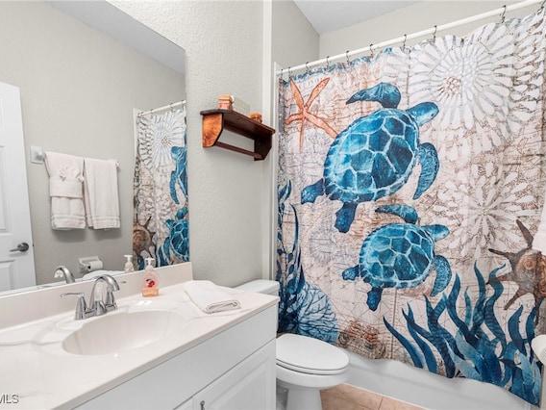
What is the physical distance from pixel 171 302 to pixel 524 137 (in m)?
1.76

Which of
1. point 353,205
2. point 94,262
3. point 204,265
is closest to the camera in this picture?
point 94,262

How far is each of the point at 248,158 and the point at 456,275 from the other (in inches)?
52.5

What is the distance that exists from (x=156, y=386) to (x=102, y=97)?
976 millimetres

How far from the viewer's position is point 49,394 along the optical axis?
0.48 m

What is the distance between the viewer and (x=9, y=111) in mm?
731

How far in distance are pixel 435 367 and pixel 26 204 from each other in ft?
6.61

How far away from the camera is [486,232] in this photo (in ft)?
4.57

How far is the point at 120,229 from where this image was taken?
1.04 meters

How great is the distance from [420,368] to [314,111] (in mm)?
1652

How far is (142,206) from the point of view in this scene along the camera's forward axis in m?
1.12

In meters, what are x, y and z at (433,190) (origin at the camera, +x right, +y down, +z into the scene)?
(0.85, -0.08, 1.46)

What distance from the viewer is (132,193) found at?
1.07 meters

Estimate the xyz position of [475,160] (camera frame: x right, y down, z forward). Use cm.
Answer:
(102, -23, 139)

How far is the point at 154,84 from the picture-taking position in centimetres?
115

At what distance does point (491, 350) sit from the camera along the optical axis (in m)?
1.40

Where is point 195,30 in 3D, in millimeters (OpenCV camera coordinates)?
(-387, -866, 1292)

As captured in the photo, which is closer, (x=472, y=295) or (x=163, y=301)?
(x=163, y=301)

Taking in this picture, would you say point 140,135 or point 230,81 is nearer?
point 140,135

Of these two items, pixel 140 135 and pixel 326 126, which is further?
pixel 326 126

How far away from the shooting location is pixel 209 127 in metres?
1.32

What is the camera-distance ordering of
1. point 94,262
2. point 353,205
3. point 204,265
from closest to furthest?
point 94,262 → point 204,265 → point 353,205

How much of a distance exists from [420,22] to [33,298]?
2.87 metres
